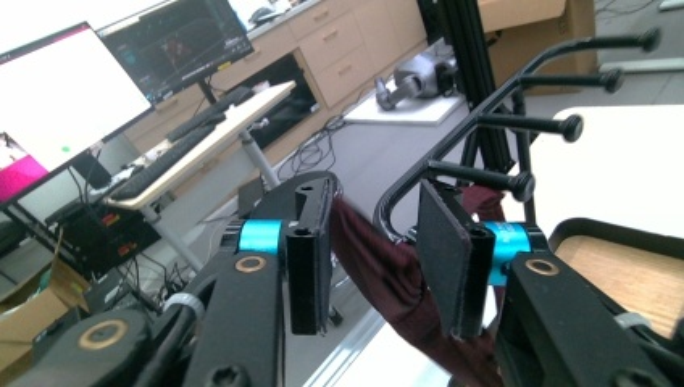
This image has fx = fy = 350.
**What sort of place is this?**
An office or lab room

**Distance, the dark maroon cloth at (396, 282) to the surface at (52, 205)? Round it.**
284cm

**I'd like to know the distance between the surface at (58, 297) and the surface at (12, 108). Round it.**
110cm

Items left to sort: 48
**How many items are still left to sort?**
There are 48 items left to sort.

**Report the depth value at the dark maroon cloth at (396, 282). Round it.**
13cm

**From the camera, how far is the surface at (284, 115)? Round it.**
257cm

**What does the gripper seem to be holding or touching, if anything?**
A dark red cloth

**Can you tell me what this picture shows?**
A black robot gripper with blue bands is at a dark red cloth near a black rack with several prongs, with desks, monitors and cabinets in the background.

